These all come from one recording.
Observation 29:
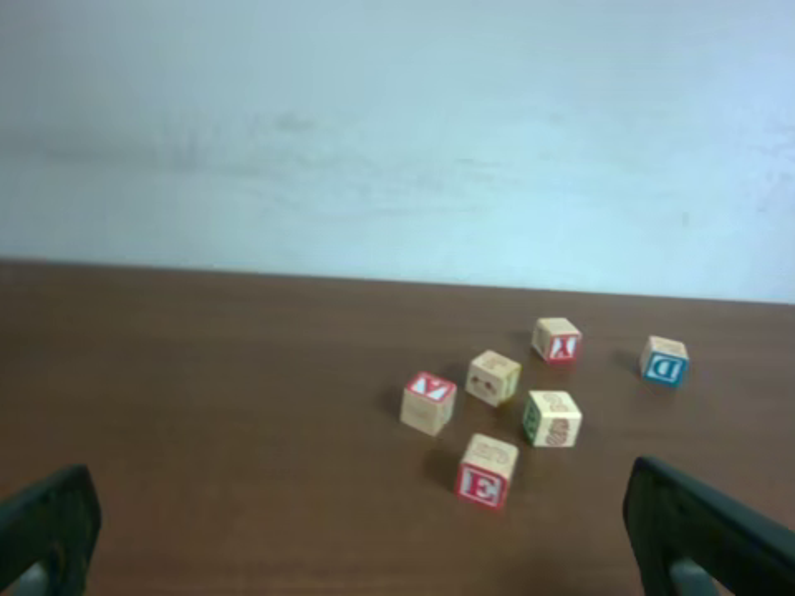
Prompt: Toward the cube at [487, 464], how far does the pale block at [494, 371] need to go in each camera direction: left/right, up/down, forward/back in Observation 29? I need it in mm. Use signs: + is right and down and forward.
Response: (-26, 44, -94)

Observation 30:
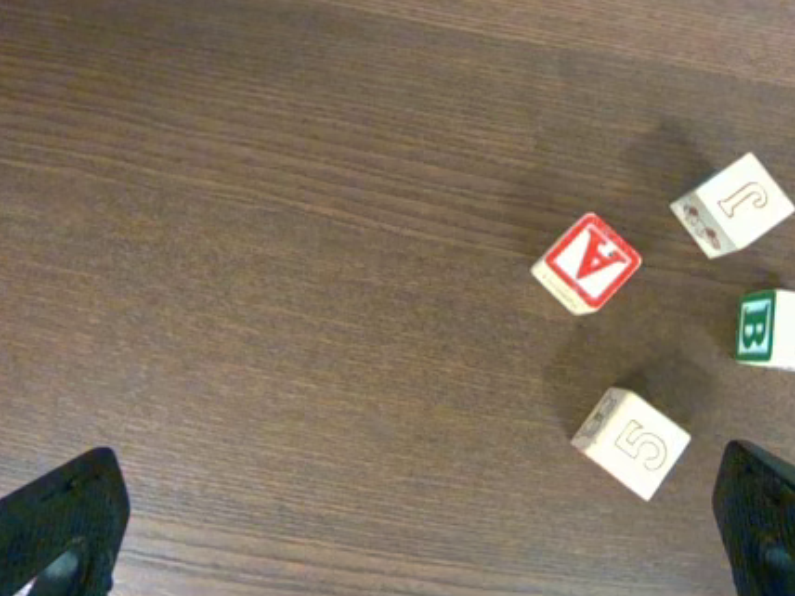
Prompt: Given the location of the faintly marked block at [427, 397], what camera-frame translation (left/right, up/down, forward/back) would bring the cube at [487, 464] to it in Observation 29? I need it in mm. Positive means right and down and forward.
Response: (-30, -31, 56)

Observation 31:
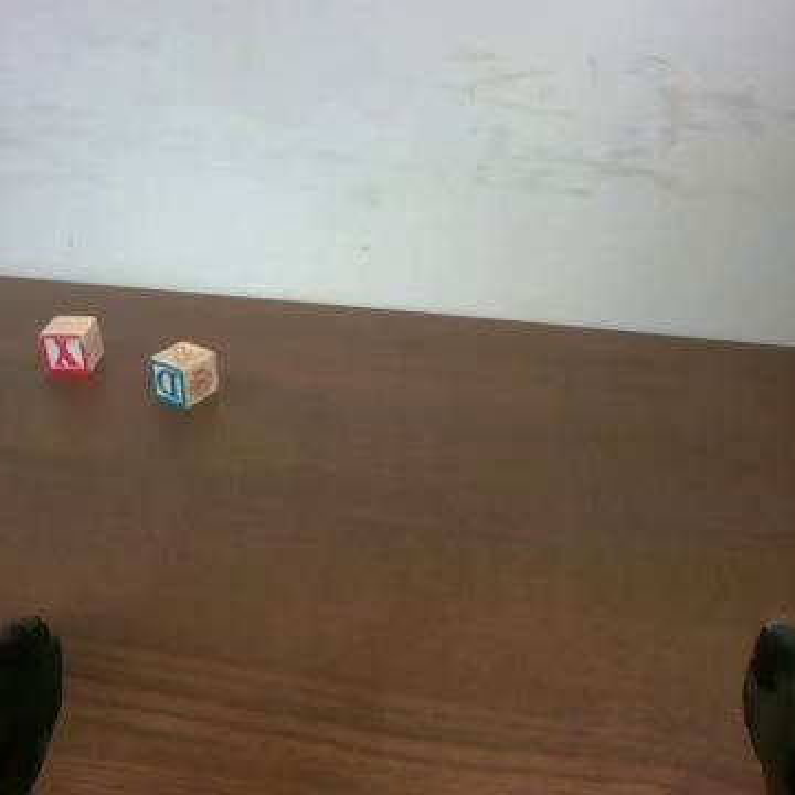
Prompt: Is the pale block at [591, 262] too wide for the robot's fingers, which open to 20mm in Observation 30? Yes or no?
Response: yes

